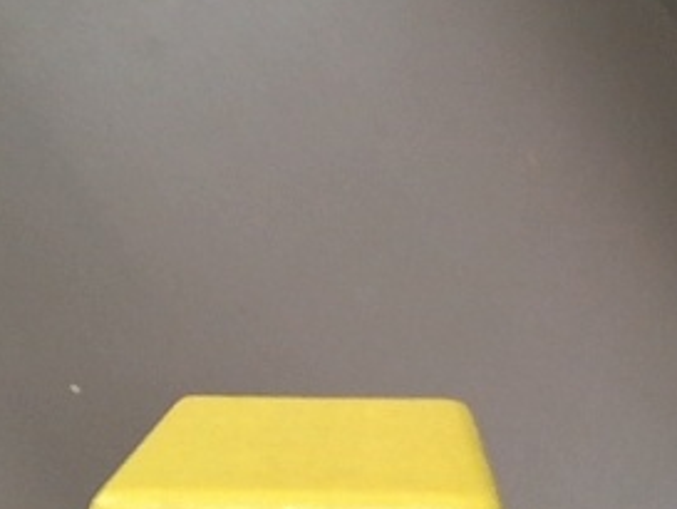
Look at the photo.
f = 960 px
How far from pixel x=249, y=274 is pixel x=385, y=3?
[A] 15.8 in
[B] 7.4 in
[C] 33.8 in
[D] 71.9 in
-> B
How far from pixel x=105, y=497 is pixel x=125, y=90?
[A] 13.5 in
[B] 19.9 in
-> B
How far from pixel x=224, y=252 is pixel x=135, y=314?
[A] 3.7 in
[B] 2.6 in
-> B
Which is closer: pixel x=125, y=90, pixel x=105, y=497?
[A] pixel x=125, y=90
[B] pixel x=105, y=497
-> B
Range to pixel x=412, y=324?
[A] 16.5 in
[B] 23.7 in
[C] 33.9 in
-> B
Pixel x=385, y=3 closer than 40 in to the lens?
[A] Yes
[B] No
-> A
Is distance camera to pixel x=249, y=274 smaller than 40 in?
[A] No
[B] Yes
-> B
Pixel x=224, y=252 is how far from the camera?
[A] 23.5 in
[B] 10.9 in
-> A
